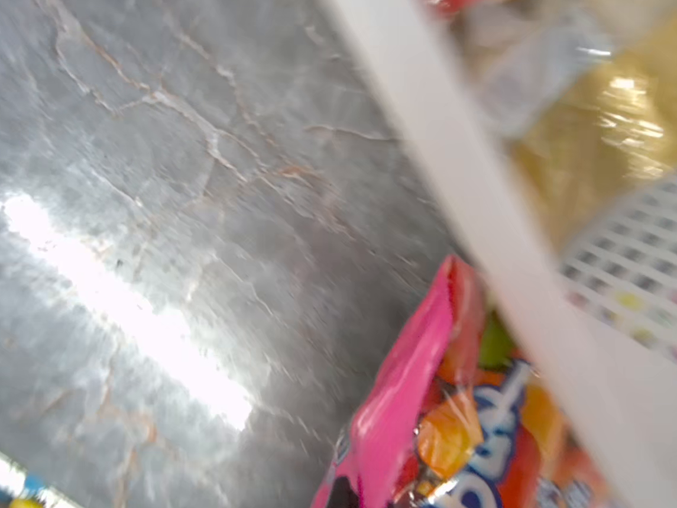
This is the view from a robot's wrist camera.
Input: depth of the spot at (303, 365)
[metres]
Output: 0.180 metres.
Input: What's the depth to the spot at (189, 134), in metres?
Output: 0.159 metres.
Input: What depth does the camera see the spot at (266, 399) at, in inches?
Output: 7.0 inches.
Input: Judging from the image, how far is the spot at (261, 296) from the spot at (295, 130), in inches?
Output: 2.6 inches.
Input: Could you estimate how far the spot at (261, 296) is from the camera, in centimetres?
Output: 17.2 centimetres.
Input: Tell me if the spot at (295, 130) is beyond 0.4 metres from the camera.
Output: No.
